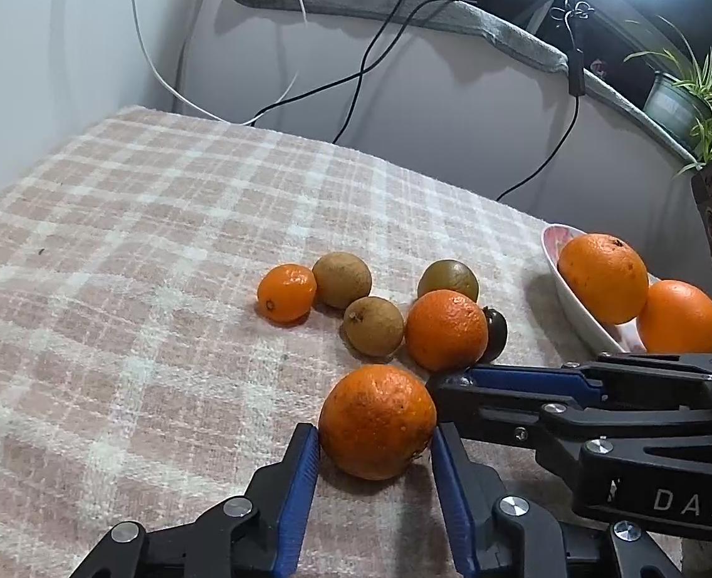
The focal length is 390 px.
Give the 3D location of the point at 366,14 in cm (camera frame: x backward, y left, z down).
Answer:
(-37.8, -0.8, -33.3)

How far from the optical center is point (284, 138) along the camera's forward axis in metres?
0.321

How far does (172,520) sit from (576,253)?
0.896ft

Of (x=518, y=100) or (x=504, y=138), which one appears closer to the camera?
(x=518, y=100)

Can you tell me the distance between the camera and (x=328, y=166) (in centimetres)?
30.0

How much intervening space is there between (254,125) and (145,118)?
20.8 cm

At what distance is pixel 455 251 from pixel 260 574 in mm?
234

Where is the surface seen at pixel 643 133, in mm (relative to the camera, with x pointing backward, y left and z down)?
(-436, -431, -258)

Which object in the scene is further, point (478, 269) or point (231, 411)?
point (478, 269)

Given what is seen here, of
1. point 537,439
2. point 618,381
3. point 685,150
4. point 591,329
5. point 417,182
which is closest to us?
point 537,439

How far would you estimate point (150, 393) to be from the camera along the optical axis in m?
0.120

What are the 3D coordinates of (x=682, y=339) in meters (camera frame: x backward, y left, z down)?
(-0.197, -0.228, 0.027)

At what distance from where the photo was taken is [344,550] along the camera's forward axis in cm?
9.8

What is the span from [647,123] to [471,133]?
288mm

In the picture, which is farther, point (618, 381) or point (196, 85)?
point (196, 85)

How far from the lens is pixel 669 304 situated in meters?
0.210

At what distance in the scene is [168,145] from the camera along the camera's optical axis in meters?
0.262

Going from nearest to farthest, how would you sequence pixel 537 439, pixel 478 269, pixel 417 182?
pixel 537 439 → pixel 478 269 → pixel 417 182

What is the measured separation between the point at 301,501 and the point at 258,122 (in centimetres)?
49.6

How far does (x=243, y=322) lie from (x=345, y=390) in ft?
0.219

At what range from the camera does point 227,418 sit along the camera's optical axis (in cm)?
12.3

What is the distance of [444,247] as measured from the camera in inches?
10.27

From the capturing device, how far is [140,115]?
0.293 meters
